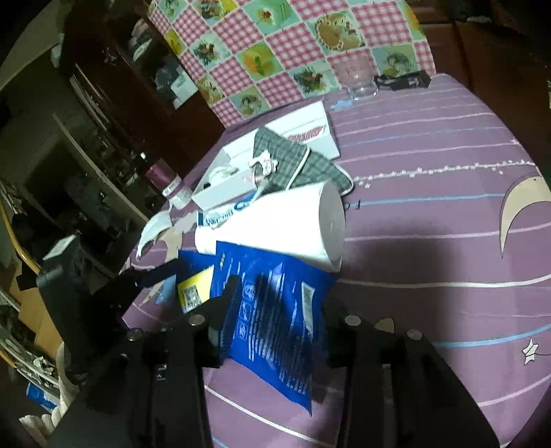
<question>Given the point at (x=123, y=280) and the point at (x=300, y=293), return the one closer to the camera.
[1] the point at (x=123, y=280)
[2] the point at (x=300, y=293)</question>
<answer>2</answer>
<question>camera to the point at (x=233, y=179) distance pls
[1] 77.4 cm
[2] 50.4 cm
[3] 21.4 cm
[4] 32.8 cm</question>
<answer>4</answer>
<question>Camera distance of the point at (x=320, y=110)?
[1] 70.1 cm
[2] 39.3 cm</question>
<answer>2</answer>
